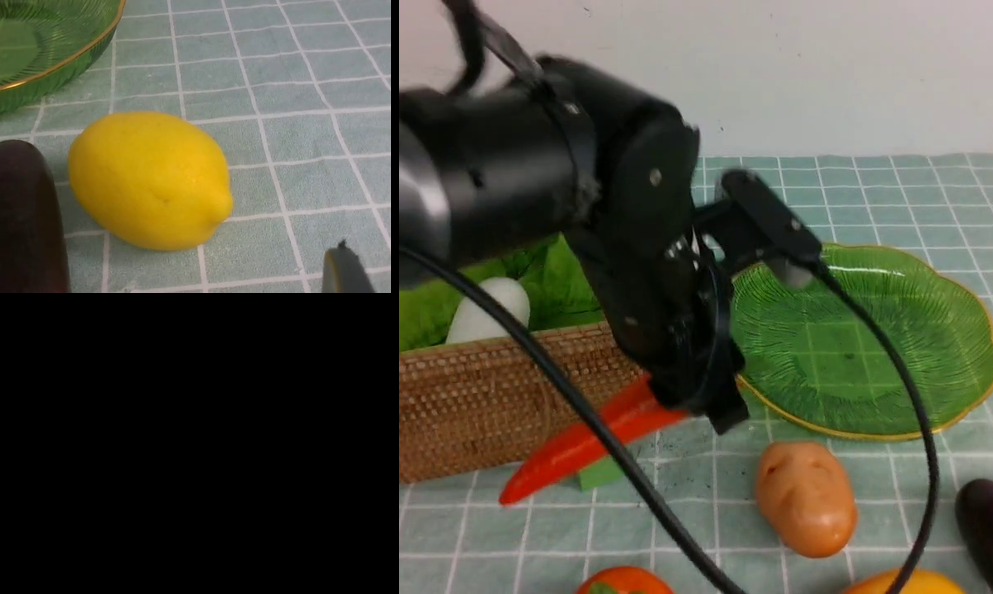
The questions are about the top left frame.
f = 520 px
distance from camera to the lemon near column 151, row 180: 23.2 centimetres
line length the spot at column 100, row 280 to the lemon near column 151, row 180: 6.5 centimetres
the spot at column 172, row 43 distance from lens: 42.2 centimetres
